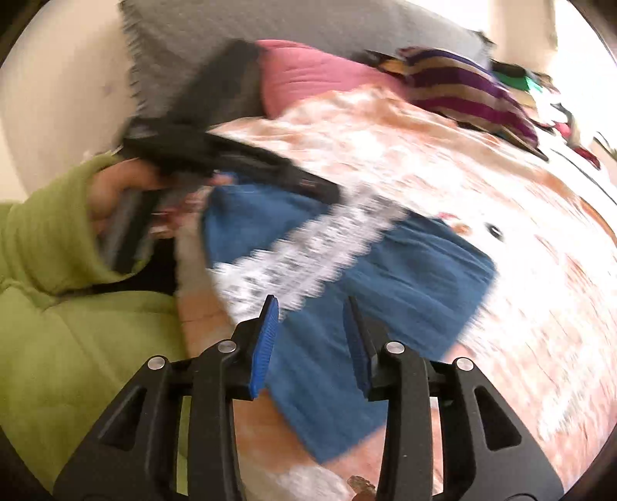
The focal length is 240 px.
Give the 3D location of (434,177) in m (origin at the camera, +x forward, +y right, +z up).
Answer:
(0.368, 0.227, 0.124)

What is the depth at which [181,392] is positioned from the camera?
6.0cm

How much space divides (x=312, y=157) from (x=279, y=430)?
0.427m

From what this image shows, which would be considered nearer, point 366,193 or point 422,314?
point 422,314

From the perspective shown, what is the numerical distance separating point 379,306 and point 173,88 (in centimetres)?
76.8

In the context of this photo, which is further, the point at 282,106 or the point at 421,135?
the point at 282,106

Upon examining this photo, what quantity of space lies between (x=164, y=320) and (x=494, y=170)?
64.2 centimetres

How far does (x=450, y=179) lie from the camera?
1.189ft

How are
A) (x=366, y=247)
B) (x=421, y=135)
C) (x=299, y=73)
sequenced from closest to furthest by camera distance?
(x=366, y=247)
(x=421, y=135)
(x=299, y=73)

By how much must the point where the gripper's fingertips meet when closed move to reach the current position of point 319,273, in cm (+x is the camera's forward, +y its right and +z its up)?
(7.9, 0.9, 1.3)

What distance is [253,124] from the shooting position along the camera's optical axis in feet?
1.828

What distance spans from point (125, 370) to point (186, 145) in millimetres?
205

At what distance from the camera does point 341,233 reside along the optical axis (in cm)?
23.2

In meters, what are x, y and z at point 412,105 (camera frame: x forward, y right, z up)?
(0.571, 0.316, 0.426)

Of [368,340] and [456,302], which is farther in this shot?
[456,302]

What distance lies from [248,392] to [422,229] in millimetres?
217

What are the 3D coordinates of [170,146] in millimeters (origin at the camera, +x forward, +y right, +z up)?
(118, -83, 61)

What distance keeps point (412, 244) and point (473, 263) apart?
6.9 centimetres

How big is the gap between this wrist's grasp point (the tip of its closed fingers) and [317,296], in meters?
0.066

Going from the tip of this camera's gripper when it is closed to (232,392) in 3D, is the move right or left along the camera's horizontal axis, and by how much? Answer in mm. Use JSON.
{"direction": "left", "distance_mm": 24}

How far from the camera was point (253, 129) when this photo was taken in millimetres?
541

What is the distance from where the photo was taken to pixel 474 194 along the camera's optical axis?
1.067 ft

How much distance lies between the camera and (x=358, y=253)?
0.217m

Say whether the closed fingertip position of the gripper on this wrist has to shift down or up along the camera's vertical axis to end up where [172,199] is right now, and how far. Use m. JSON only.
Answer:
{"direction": "up", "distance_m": 0.071}

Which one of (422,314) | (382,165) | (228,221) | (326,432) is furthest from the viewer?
(382,165)

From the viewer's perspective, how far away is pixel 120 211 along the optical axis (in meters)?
0.134

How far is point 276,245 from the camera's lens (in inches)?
9.50
